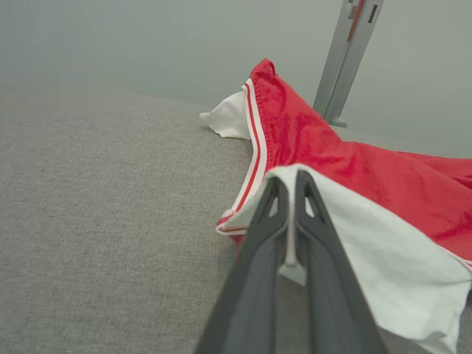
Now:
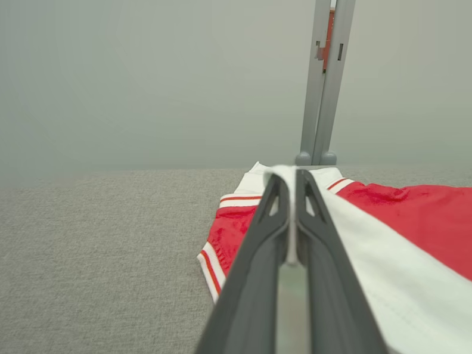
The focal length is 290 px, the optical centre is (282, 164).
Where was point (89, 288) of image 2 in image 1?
[87, 189]
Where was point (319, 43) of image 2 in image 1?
[352, 1]
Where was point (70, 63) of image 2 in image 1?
out of view
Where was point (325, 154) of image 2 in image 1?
[336, 119]
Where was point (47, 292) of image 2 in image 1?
[47, 186]
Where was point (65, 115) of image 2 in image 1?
[83, 33]
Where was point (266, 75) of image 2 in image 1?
[291, 26]
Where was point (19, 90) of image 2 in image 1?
out of view
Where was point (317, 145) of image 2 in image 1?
[330, 106]
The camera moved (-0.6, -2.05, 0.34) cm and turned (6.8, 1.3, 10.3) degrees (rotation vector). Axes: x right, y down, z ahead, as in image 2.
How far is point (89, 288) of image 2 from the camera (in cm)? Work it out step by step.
In image 1: (87, 189)
Lens distortion: too large to triangulate
Estimated depth ~ 21.6 cm
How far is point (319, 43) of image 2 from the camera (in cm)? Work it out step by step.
In image 1: (352, 1)
Lens distortion: small
Without the rotation = (352, 1) rotated by (-6.8, -1.3, -10.3) degrees = (316, 36)
Parallax in y = 36 - 43 = -7 px, too small to triangulate
Estimated depth ~ 60.9 cm
